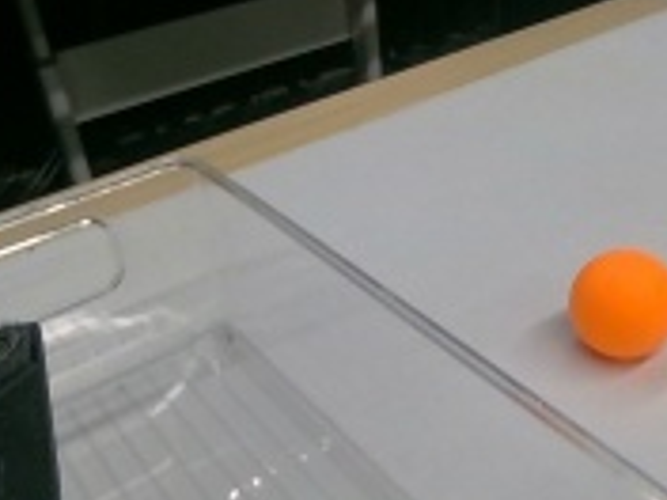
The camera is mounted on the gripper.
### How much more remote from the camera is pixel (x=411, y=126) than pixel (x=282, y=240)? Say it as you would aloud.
Twenty-four centimetres.

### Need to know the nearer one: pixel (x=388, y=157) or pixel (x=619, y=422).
Pixel (x=619, y=422).

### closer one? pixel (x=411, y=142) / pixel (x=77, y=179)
Pixel (x=411, y=142).

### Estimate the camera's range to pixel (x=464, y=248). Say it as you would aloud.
Thirty-nine centimetres.

